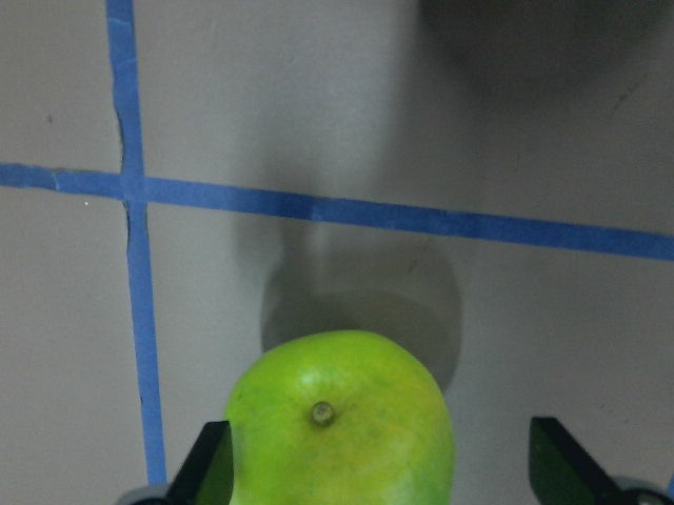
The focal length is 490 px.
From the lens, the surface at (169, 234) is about 7.6 inches away.
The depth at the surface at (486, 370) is 7.9 inches.
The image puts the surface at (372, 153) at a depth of 6.8 inches.
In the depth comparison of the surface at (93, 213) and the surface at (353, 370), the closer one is the surface at (353, 370).
